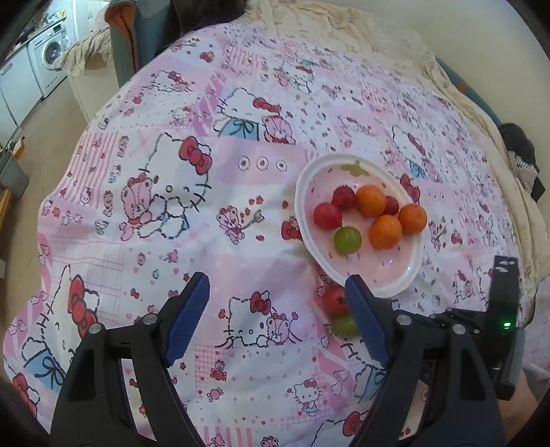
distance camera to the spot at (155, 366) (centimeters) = 4.6
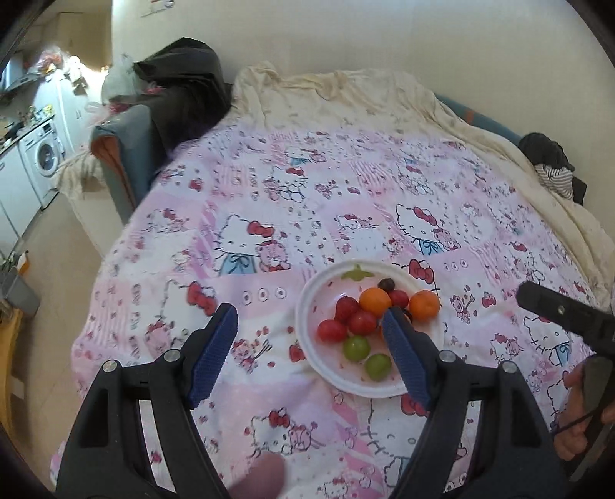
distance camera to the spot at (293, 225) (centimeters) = 39.4
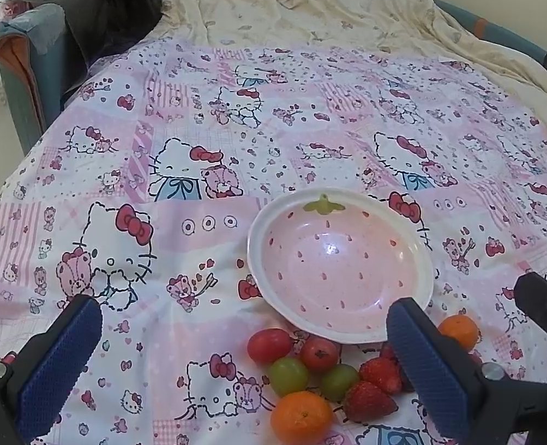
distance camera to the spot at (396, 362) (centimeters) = 25.8
